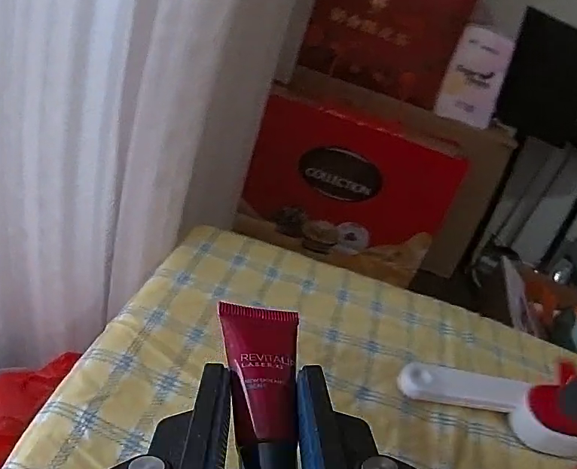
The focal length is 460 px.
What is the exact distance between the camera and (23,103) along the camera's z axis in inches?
10.51

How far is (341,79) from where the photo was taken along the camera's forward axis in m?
0.667

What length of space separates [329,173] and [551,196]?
72.6 centimetres

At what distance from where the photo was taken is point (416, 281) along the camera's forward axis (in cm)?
75.7

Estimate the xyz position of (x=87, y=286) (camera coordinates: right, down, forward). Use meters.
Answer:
(-0.176, 0.044, 0.378)

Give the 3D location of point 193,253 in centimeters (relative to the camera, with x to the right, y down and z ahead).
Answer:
(-7.5, 1.5, 36.4)

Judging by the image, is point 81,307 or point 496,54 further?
point 496,54

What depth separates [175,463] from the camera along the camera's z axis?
7.6cm

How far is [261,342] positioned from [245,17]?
33.8cm

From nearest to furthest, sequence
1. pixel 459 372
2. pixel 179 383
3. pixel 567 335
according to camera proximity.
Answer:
pixel 179 383
pixel 459 372
pixel 567 335

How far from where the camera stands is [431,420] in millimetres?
273

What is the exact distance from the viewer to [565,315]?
2.374ft

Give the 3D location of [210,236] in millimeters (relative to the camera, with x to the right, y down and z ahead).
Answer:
(-66, 1, 393)

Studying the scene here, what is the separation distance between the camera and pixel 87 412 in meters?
0.217

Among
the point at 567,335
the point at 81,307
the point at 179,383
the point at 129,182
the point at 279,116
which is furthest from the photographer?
the point at 567,335

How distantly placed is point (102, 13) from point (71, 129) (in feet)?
0.274

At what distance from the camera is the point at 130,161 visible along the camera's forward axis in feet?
1.082

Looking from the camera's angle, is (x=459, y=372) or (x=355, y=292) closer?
(x=459, y=372)

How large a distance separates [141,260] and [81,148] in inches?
4.23

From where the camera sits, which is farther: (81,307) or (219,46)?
(81,307)

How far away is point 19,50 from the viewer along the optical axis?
0.245m

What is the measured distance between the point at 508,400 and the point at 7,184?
0.395 metres

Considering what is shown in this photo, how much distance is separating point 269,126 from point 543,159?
0.775 m
